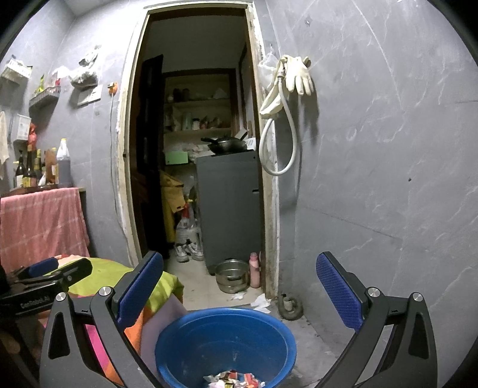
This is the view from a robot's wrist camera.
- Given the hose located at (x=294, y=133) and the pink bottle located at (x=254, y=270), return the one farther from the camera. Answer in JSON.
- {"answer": "pink bottle"}
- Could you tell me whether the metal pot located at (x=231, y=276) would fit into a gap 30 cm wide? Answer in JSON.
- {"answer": true}
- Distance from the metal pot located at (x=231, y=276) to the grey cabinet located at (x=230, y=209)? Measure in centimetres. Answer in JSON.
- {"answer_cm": 43.5}
